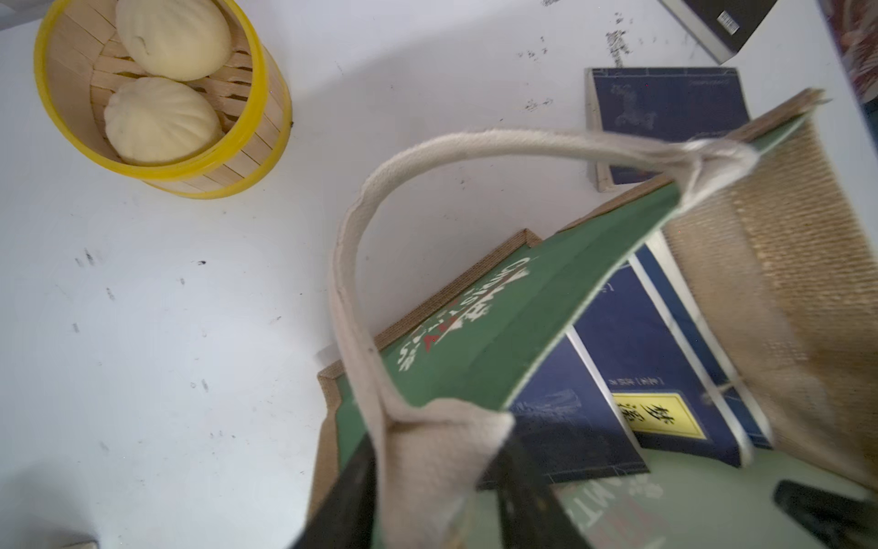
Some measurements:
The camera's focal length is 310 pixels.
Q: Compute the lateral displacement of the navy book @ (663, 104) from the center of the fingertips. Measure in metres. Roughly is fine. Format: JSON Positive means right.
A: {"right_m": 0.26}
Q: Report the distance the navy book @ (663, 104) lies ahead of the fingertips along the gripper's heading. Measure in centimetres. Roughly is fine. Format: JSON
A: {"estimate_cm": 33}
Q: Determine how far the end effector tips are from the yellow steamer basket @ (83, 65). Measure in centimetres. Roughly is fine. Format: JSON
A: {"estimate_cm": 40}
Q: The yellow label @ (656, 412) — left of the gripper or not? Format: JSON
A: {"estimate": false}
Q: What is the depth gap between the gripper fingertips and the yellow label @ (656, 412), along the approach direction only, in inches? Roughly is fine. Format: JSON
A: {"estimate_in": 3}
